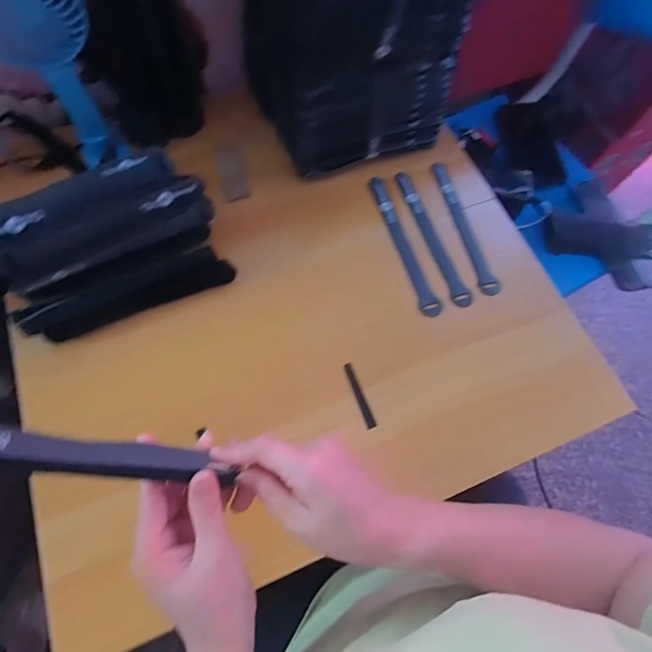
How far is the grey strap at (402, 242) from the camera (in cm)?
47.6
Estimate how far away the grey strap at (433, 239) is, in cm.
48.5
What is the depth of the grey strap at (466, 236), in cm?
49.5
